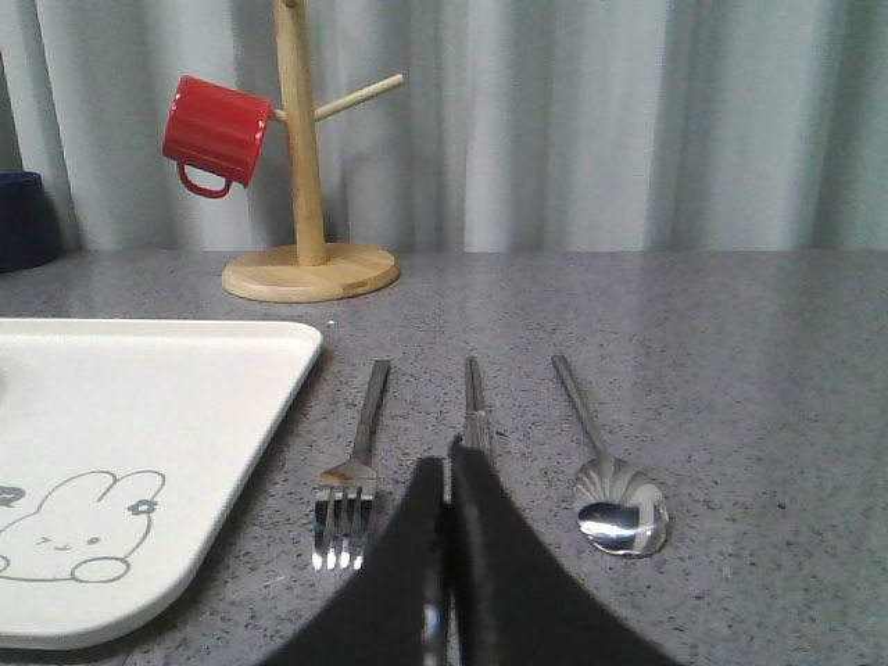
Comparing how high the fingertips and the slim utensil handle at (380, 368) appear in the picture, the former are lower.
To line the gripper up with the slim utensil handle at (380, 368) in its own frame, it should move 4.1 cm left and 10.2 cm down.
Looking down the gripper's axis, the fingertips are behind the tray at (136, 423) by 21.3 cm.
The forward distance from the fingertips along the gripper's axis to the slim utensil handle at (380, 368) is 27.6 cm.
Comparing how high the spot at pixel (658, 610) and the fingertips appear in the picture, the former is lower.
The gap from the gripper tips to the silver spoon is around 17.8 cm.
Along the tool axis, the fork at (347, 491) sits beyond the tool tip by 13.0 cm.
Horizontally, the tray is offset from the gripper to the left.
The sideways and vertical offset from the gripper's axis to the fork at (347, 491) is 4.0 cm left and 8.8 cm down.
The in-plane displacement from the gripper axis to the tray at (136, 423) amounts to 16.0 cm left and 10.4 cm down.
